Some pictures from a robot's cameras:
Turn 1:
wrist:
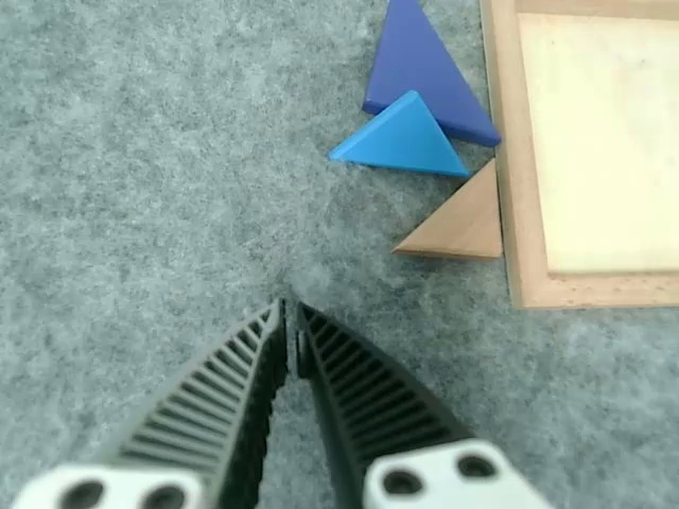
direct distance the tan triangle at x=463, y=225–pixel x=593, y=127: 0.060 m
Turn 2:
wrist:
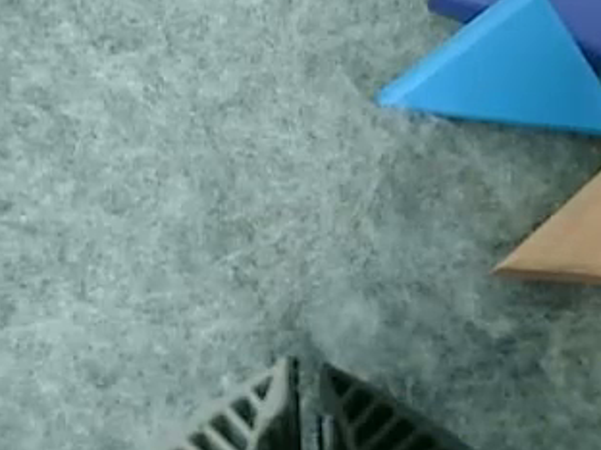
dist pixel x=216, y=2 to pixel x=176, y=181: 0.034 m
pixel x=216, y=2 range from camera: 0.163 m
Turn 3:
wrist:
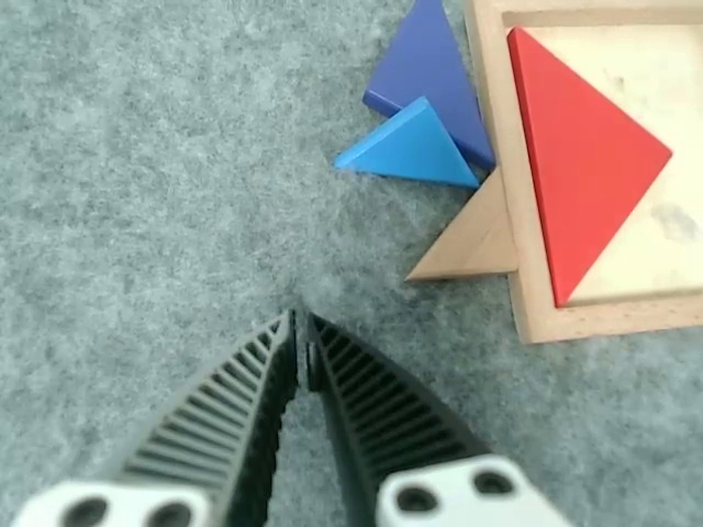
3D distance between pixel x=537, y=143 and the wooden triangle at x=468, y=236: 0.039 m
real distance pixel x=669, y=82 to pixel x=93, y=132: 0.193 m
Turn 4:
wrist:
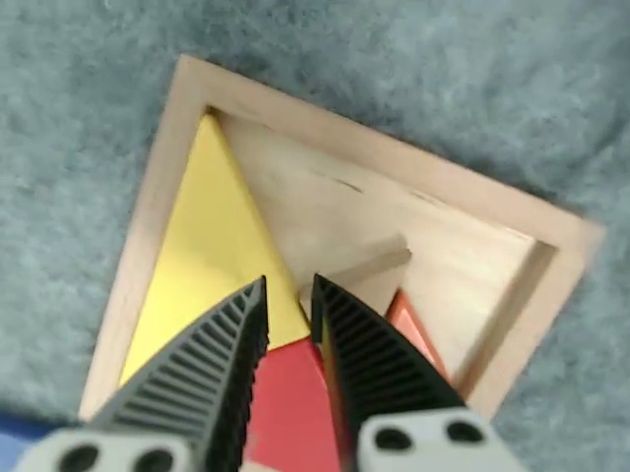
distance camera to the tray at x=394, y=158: 0.122 m
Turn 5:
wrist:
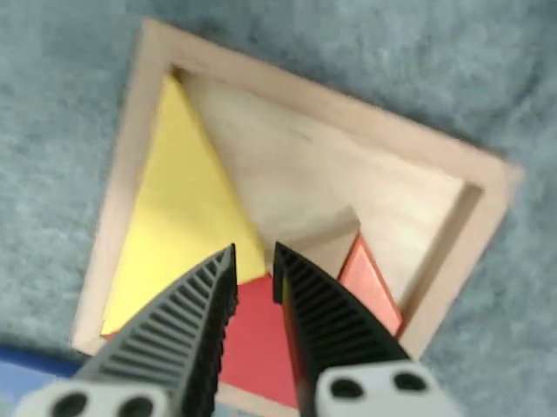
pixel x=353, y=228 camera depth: 0.133 m
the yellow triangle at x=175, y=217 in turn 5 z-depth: 0.134 m
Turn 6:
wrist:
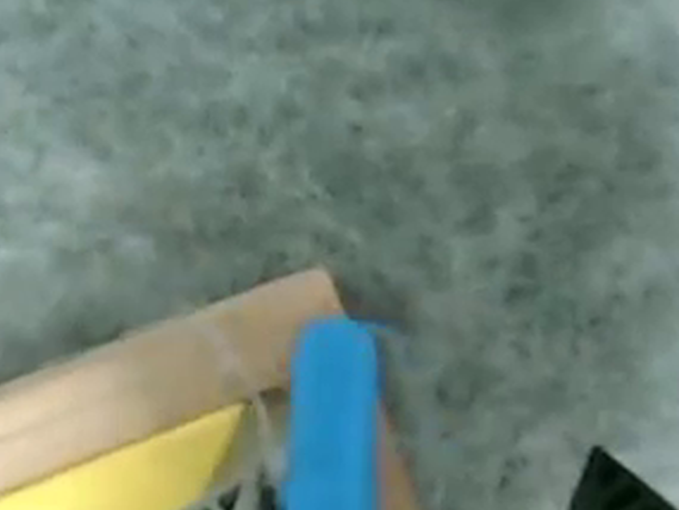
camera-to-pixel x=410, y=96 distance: 0.121 m
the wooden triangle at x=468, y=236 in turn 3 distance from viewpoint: 0.153 m
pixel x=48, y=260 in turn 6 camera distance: 0.121 m
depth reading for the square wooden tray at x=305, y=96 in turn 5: 0.118 m
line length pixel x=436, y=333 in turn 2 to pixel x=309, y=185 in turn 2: 0.034 m
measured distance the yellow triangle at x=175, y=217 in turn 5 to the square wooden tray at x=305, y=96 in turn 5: 0.059 m
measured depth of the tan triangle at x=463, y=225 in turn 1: 0.154 m
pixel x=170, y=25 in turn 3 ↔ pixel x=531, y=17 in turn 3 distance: 0.120 m
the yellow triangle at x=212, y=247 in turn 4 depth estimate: 0.132 m
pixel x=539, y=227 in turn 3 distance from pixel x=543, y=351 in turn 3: 0.039 m
